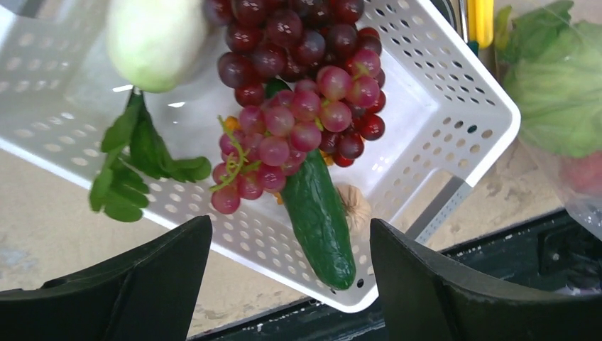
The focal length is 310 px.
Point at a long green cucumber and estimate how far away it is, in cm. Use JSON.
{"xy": [319, 220], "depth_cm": 22.7}
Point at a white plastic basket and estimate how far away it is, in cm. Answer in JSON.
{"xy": [454, 78], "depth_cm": 23.8}
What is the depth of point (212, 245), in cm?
20.5
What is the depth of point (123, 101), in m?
0.236
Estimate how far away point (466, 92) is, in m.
0.245
